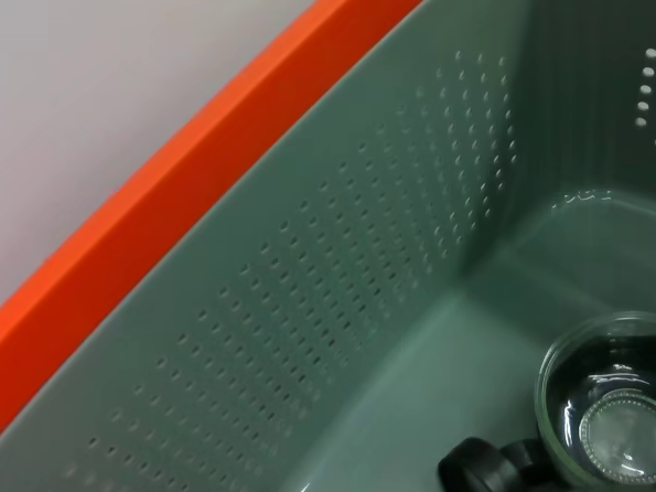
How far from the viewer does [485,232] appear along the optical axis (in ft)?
1.087

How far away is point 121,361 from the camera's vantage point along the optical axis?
0.659ft

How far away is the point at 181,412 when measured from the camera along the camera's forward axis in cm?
23.3

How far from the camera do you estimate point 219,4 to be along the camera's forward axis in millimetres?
210

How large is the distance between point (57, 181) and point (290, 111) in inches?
2.85

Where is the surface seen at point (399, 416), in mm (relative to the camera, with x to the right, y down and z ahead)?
(34, 81, 320)

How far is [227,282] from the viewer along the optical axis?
0.715ft

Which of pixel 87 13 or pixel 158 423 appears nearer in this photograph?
pixel 87 13

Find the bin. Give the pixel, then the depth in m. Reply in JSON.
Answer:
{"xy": [309, 345], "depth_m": 0.273}

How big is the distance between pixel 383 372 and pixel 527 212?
0.110 meters

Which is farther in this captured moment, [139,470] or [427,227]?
[427,227]

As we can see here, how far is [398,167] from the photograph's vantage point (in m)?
0.254

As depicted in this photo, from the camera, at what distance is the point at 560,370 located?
11.19 inches

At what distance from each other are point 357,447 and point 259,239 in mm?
144

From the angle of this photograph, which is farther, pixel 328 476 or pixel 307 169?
pixel 328 476

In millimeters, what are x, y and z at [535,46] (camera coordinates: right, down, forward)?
(82, -79, 269)

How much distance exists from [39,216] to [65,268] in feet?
0.123

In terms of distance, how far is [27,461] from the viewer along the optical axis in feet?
0.632
